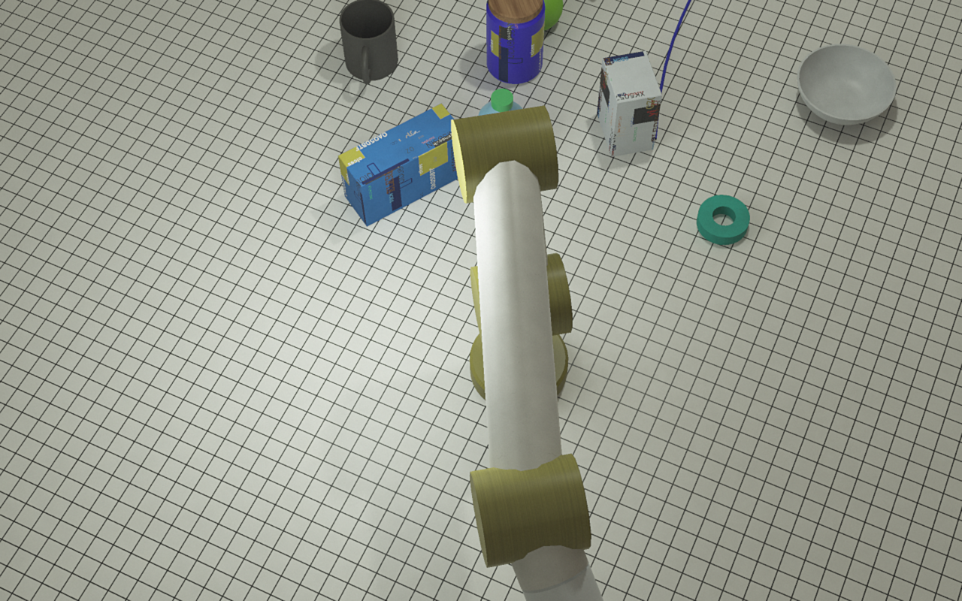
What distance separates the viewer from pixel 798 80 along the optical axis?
1.941 meters

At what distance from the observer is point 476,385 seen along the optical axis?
5.671 ft

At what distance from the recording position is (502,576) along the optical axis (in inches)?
63.73

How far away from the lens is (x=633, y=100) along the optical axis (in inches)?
72.08

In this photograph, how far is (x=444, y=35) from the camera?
6.737 feet

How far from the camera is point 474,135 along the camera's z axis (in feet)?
4.869

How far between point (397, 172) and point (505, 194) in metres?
0.380

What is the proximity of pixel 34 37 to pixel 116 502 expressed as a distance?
790mm

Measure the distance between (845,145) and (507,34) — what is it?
511 millimetres

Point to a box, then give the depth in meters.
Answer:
(628, 103), 1.834 meters

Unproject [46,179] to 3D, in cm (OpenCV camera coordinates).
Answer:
(-61.8, -17.3, 192.4)

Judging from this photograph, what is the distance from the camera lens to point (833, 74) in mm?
1994

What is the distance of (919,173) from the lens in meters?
1.914

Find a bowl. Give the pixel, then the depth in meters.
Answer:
[845, 83], 1.992 meters

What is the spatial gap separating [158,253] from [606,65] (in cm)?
66.8

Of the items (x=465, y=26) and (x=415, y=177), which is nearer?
(x=415, y=177)

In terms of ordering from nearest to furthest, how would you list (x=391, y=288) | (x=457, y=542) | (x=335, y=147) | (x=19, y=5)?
(x=457, y=542) → (x=391, y=288) → (x=335, y=147) → (x=19, y=5)

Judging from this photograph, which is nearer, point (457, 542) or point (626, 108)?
point (457, 542)

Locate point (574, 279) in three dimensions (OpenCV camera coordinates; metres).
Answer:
(0.127, -0.028, 1.830)
